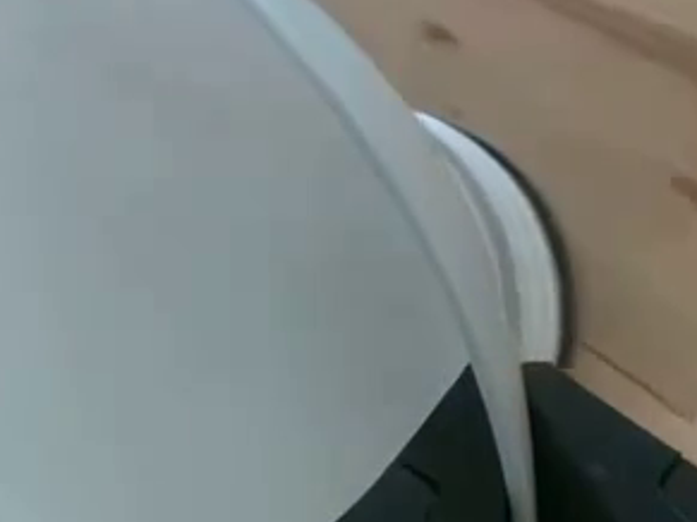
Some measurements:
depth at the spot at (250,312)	138 mm
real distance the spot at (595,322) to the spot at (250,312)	241 mm
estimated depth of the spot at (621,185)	335 mm
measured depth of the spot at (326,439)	133 mm
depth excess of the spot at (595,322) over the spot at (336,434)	209 mm
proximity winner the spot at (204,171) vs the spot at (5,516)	The spot at (204,171)
